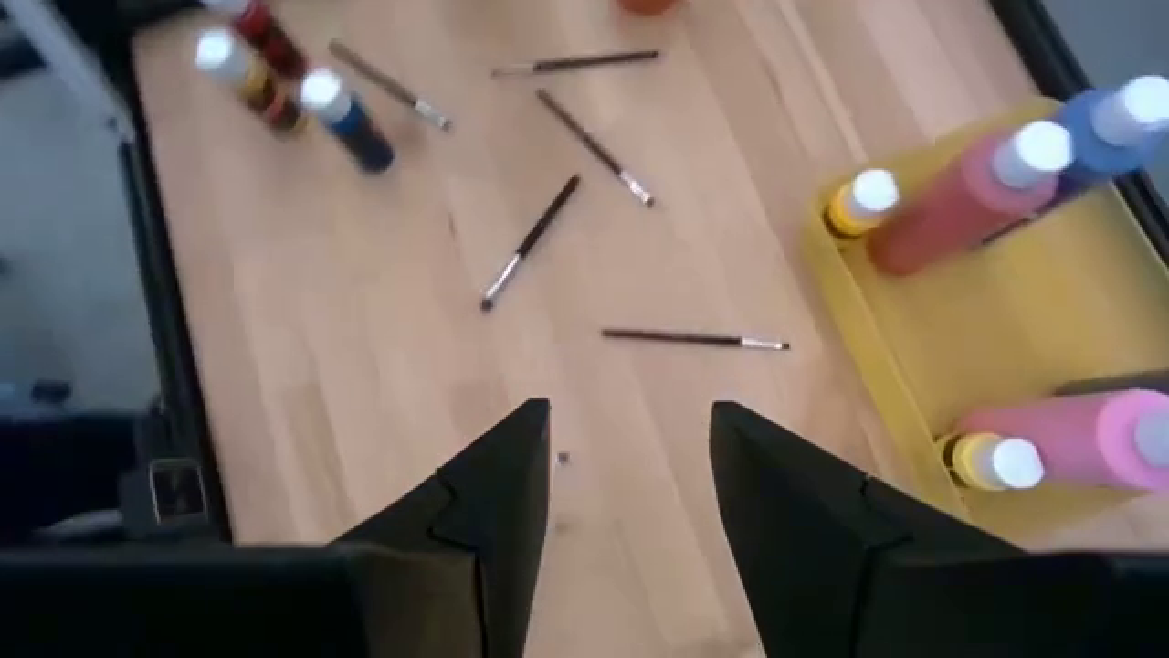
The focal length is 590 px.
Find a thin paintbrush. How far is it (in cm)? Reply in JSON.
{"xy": [554, 106], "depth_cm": 49.4}
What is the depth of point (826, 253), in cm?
41.0
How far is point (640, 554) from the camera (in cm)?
42.4
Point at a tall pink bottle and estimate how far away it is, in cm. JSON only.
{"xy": [1098, 435], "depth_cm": 29.6}
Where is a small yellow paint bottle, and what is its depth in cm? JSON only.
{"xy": [866, 200], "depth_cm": 35.9}
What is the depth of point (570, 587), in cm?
42.3
